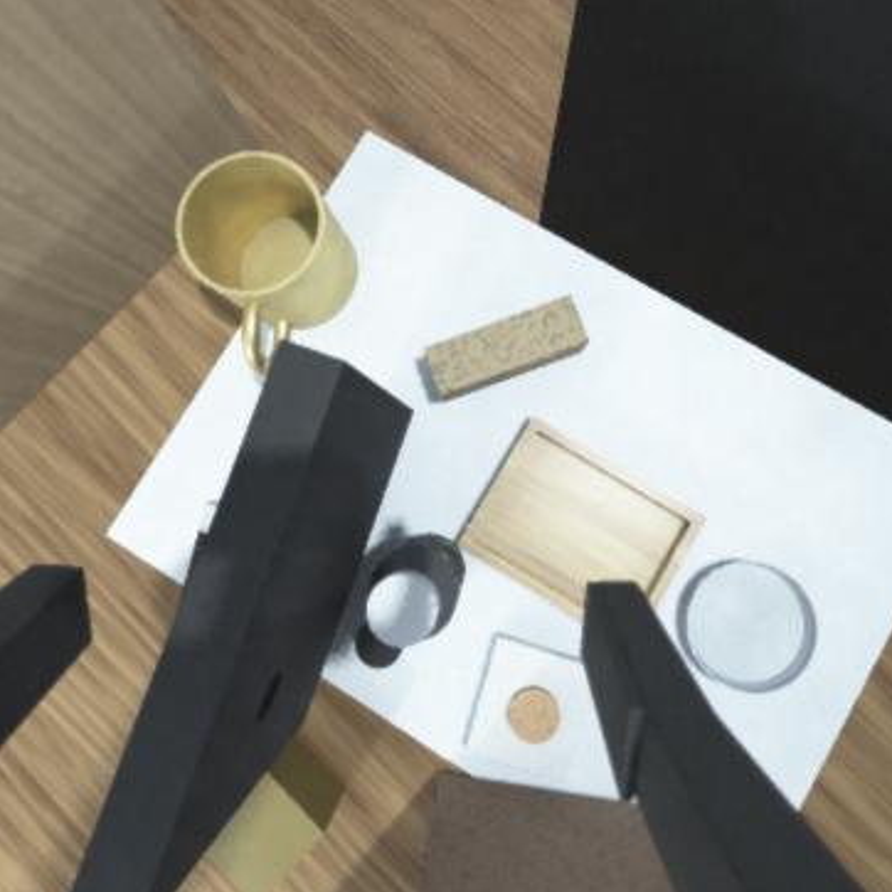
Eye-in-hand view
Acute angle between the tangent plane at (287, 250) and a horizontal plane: 0°
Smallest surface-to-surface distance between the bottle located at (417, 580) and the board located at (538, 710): 32mm
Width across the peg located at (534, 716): 29mm
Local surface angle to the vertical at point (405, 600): 90°
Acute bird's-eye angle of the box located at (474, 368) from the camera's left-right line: 20°
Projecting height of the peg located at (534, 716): 6mm
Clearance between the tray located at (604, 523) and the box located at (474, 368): 27mm
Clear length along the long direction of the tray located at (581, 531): 102mm
